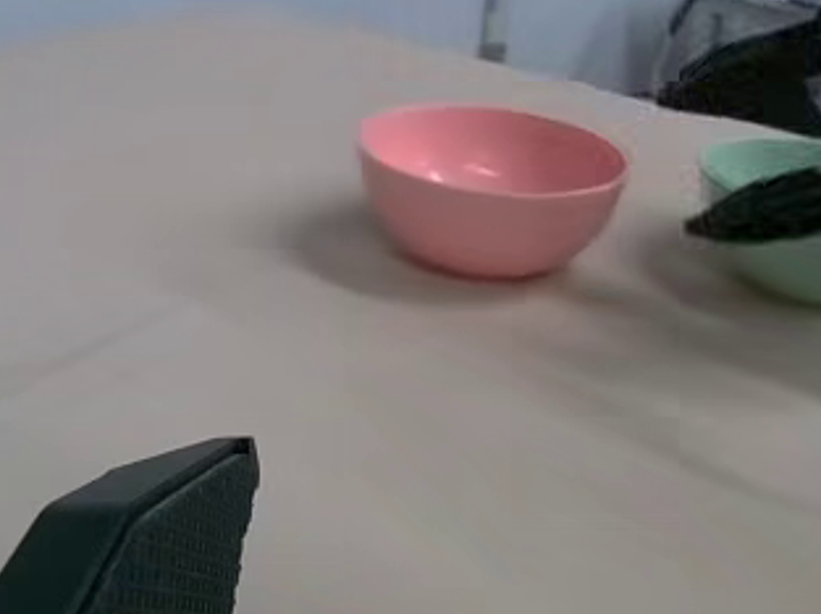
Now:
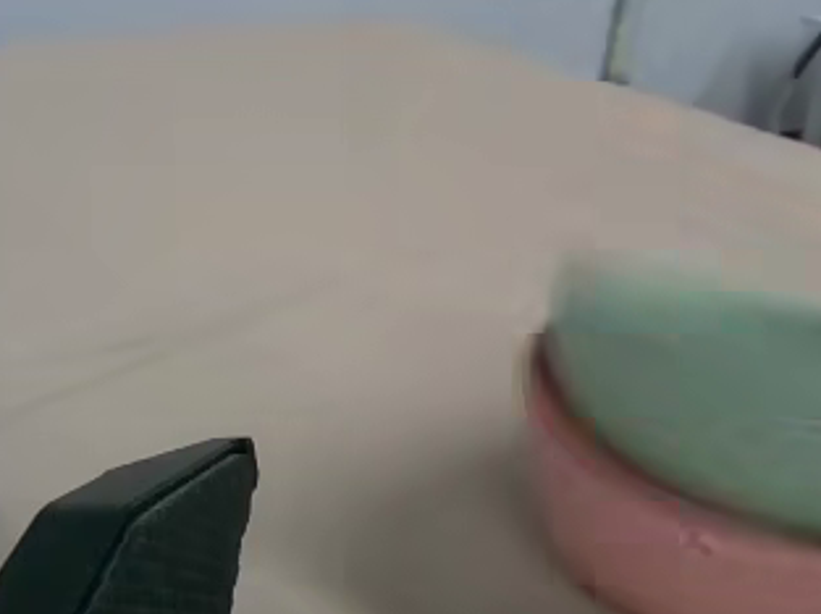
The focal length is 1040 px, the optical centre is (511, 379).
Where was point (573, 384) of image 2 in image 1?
moved
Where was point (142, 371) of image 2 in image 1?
out of view
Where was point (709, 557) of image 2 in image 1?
moved
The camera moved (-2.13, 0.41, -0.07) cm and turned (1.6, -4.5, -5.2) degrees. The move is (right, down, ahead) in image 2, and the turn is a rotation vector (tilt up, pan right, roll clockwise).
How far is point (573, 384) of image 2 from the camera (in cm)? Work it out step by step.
Same point in image 1: it moved, so can't triangulate
Depth by eye: about 25.7 cm
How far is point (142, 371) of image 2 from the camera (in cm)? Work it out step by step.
Same point in image 1: out of view, so can't triangulate
Depth by eye: about 35.6 cm
